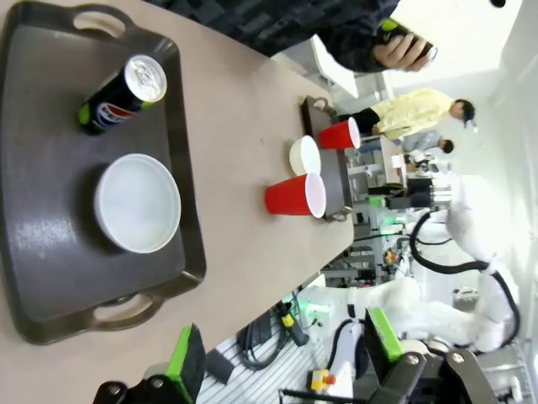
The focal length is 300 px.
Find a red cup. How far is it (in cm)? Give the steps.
Position in the image: (299, 195)
Opposite edges: (265, 195), (325, 195)
Size in the image = 325 - 265 = 60 px
Real size ≈ 13.5 cm
Depth = focal length · real size / size in the image = 300 · 13.5 / 60 = 67.5 cm
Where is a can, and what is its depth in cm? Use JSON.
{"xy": [137, 86], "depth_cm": 27.1}
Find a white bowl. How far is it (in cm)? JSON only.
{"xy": [137, 202], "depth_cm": 37.0}
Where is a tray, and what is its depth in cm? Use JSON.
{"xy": [64, 271], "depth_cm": 29.3}
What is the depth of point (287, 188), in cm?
64.2
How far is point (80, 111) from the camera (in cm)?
31.7
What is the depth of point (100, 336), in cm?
33.0
